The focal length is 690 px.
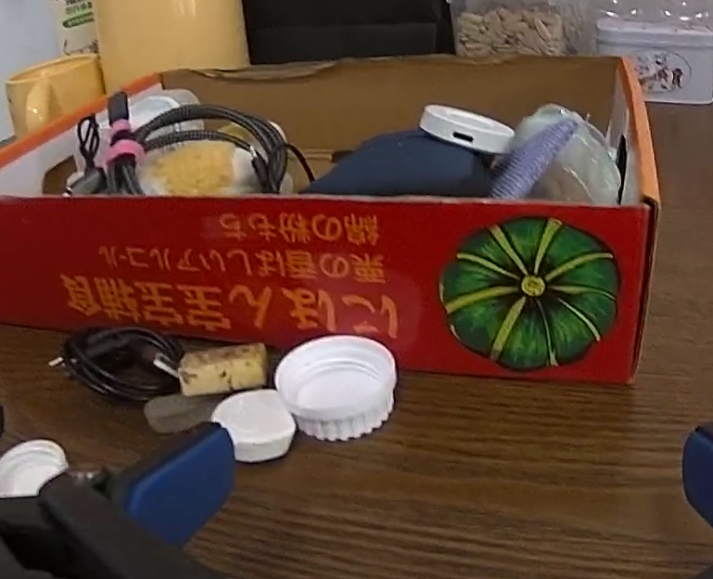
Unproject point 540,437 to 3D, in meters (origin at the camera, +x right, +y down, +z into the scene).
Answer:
(0.059, 0.049, 0.218)

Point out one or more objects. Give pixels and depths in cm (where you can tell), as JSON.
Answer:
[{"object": "smaller cap", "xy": [254, 427], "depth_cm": 22.3}, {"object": "lone white cap", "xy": [30, 466], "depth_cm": 21.8}, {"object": "cork", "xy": [224, 368], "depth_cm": 24.7}, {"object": "seed container", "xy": [515, 4], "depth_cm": 54.2}, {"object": "red cardboard box", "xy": [294, 275], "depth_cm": 24.7}, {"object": "black cable", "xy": [112, 359]}]

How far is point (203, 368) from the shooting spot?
248 millimetres

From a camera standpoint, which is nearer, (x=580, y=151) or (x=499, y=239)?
(x=499, y=239)

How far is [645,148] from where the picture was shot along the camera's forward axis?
0.767 ft

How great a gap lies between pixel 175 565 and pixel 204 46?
0.565m

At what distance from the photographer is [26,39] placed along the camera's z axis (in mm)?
925

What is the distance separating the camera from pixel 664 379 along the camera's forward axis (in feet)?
0.764

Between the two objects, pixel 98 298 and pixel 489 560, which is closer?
pixel 489 560

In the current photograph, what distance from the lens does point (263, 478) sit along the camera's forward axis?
0.219 meters

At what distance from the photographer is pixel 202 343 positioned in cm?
28.4

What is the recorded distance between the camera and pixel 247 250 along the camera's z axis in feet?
0.810

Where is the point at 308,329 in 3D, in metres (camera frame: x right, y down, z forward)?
(-0.018, 0.015, 0.259)

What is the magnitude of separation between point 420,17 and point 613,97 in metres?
0.264

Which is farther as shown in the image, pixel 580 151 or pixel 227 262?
pixel 580 151

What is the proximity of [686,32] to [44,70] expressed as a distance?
0.605 meters

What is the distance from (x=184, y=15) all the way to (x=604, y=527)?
0.524 m

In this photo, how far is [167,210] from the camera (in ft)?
0.813
